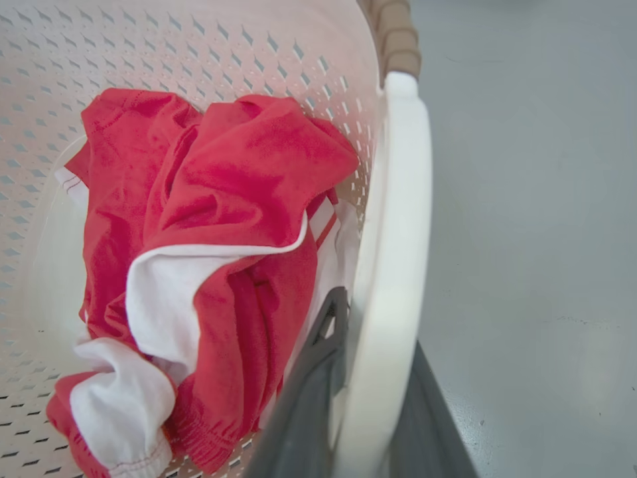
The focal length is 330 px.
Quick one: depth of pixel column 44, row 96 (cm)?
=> 22.1 cm.
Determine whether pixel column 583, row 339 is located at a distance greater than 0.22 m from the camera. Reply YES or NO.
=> NO.
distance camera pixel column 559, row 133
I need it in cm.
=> 17.9 cm.
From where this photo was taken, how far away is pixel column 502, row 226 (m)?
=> 0.176 m.
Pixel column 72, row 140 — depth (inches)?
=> 9.8 in.
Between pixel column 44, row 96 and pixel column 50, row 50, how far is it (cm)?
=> 3.6 cm.
